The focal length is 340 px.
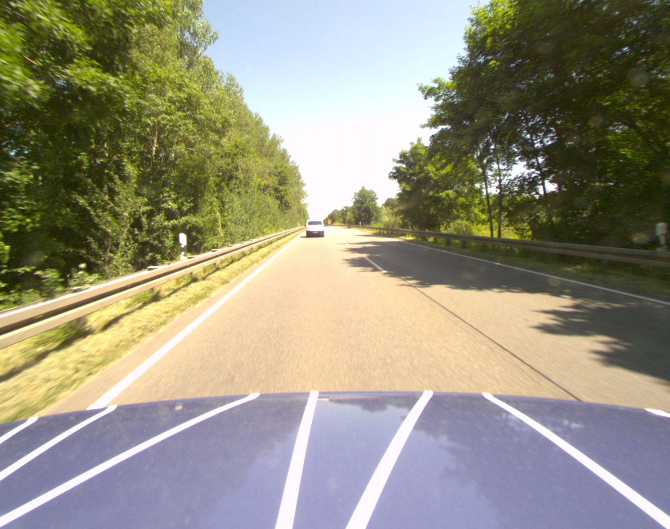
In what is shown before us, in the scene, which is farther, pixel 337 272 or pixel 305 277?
pixel 337 272

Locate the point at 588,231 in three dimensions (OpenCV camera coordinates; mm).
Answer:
(8751, -1186, 12175)

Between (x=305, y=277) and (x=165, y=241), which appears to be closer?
(x=305, y=277)

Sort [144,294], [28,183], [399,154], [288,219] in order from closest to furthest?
[144,294]
[28,183]
[399,154]
[288,219]

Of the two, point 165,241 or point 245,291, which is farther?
point 165,241

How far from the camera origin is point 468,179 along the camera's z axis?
22.1 metres

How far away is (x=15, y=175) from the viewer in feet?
21.5

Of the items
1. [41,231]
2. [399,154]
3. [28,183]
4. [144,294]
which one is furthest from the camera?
[399,154]

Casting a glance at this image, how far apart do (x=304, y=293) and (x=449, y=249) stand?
11.4 meters

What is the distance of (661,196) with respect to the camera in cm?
1126

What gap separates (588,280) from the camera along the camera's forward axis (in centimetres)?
867

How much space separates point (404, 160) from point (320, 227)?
10.5 metres

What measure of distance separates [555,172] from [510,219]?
579 cm

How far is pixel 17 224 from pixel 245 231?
1565 cm

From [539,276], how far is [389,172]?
83.7 ft

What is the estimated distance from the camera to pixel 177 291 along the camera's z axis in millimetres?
7706

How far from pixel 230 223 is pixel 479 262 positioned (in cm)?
1443

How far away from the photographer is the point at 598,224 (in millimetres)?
11979

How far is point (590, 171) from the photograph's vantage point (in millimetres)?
11513

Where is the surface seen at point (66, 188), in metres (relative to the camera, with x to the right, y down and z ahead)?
(-9.60, -2.67, 11.25)

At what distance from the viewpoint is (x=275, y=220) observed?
41530 millimetres

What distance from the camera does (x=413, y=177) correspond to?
33.9 meters

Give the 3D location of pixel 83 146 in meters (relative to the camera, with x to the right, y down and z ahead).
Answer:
(-6.51, -3.02, 8.02)
